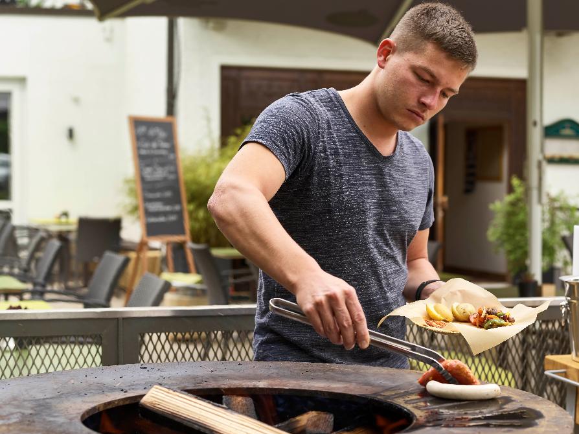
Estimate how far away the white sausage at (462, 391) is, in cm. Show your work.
Opposite edges: (425, 389), (501, 392)
Physical size: about 14.4 cm
Size in pixels = sqrt((501 - 425)^2 + (392 - 389)^2) = 76 px
Focal length: about 960 px
Depth = focal length * physical size / size in pixels = 960 * 14.4 / 76 = 181.9 cm
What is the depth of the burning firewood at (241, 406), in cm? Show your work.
Opposite edges: (222, 397), (255, 409)
Physical size: about 7.3 cm
Size in pixels = sqrt((255 - 222)^2 + (409 - 397)^2) = 35 px
Depth = focal length * physical size / size in pixels = 960 * 7.3 / 35 = 200.2 cm
